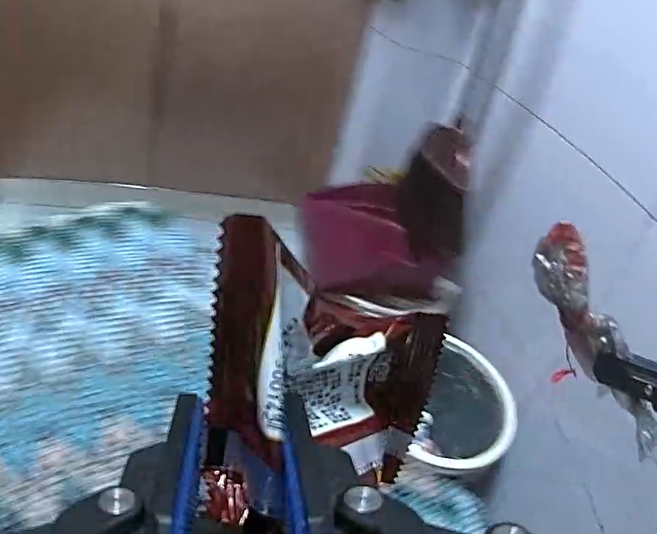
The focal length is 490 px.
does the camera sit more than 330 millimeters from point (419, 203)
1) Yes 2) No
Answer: 1
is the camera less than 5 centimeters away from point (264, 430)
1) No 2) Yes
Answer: 1
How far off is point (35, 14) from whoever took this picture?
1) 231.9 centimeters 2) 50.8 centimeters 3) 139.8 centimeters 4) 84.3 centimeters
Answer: 4
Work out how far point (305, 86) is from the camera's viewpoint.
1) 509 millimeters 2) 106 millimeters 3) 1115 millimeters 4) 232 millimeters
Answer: 3
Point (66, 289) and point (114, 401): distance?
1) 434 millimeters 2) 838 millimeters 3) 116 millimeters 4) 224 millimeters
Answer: 3
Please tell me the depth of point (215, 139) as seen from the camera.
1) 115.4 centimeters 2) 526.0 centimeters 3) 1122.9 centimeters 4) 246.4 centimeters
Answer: 1
